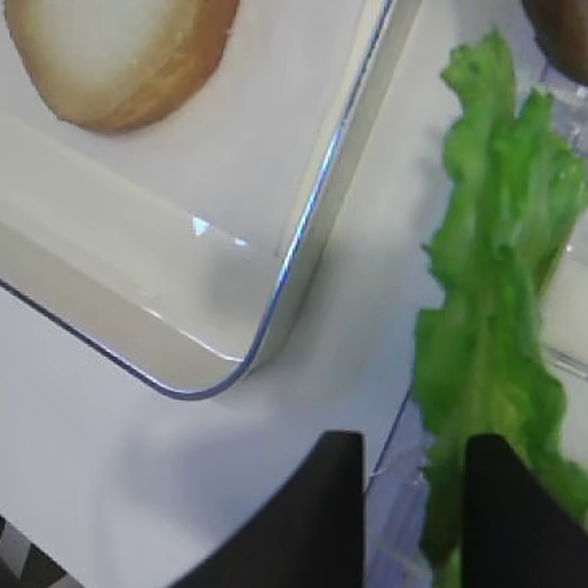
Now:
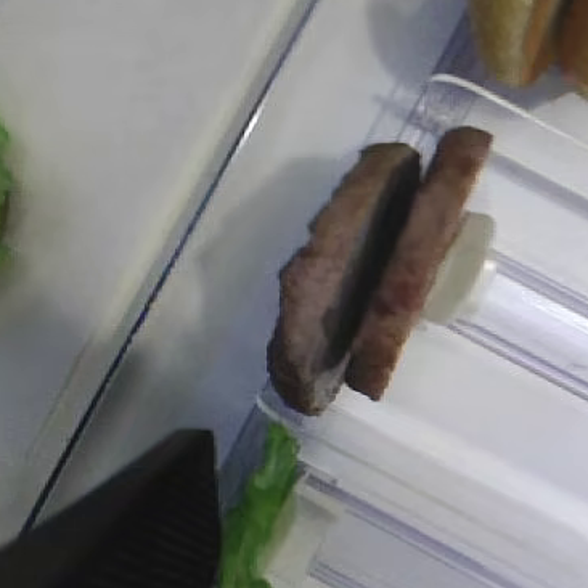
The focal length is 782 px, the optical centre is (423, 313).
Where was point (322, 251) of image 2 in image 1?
out of view
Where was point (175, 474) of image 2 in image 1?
on the gripper
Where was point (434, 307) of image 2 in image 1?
out of view
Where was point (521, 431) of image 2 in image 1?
out of view
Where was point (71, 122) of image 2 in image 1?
out of view
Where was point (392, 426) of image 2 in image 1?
out of view
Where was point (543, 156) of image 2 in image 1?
out of view
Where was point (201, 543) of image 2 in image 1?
on the gripper
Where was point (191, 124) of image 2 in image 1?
out of view
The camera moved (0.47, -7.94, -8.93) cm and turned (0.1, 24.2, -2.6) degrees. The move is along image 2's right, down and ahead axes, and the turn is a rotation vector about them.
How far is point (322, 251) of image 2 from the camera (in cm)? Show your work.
Same point in image 1: out of view, so can't triangulate
Depth by eye: about 20.5 cm
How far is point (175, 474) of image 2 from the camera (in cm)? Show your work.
Same point in image 1: it moves with the camera, so can't triangulate
Depth by eye: about 10.2 cm
